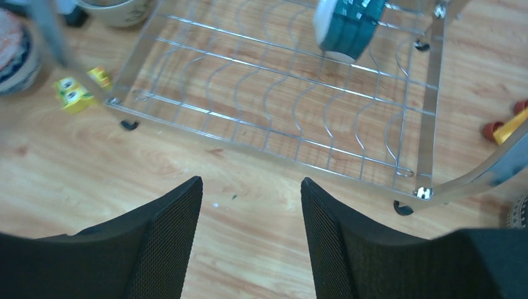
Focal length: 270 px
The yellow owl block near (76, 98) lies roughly 33.9 cm from the fingertips.
